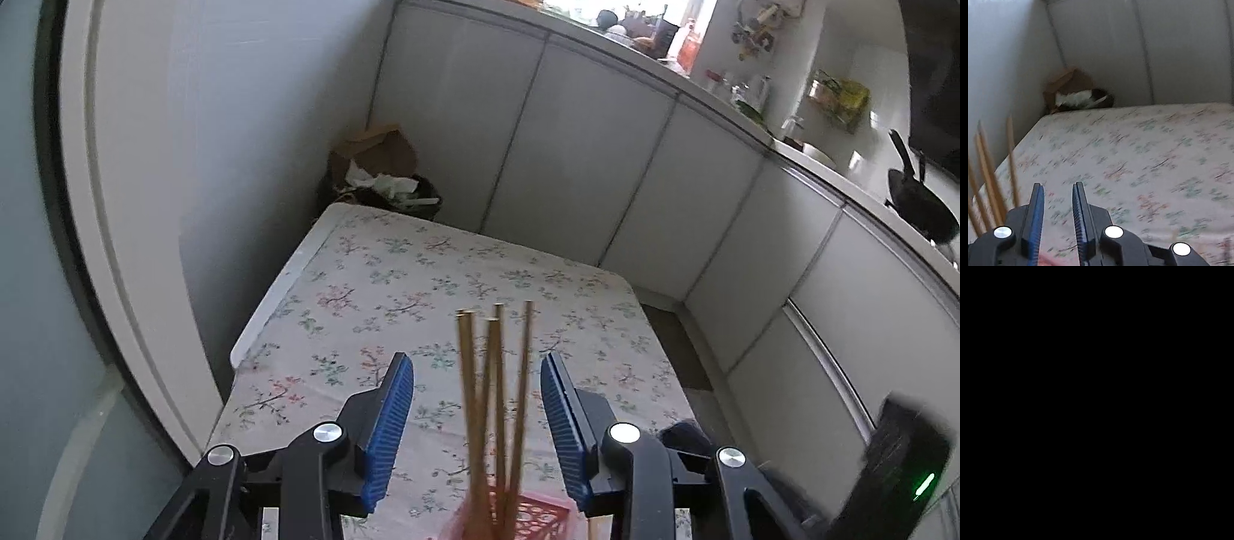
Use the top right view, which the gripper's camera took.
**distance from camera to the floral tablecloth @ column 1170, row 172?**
Approx. 37.6 centimetres

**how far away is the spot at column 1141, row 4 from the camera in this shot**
Approx. 79.9 centimetres

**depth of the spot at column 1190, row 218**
Approx. 28.6 centimetres

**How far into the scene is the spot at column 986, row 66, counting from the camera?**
Approx. 57.7 centimetres

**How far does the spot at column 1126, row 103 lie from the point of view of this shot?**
Approx. 105.7 centimetres

